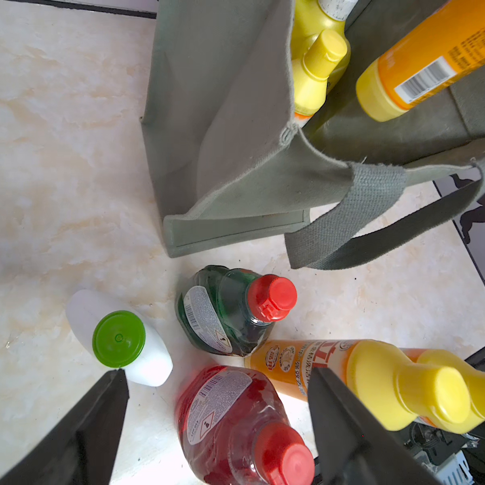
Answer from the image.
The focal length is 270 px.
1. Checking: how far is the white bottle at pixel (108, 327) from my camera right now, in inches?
5.8 in
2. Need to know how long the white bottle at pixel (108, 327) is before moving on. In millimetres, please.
87 mm
